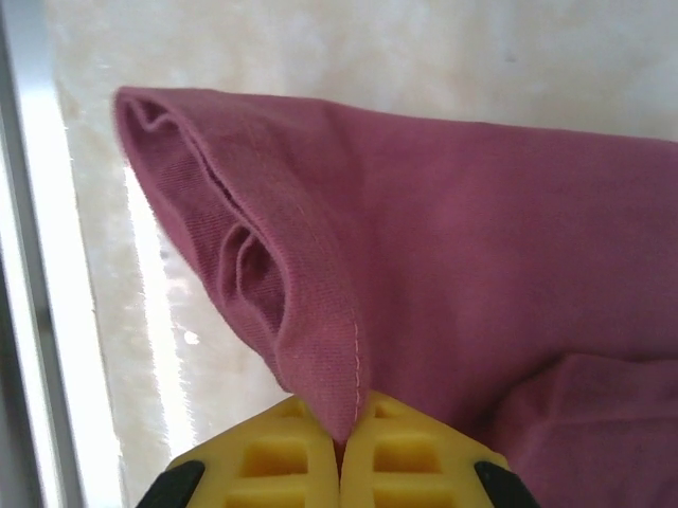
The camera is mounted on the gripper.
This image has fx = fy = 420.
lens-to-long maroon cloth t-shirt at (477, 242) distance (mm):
156
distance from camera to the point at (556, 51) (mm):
163
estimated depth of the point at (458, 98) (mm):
162
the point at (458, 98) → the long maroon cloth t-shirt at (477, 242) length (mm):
57
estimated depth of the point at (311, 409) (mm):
74
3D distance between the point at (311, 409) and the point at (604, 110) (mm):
168
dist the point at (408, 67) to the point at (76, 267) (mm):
149
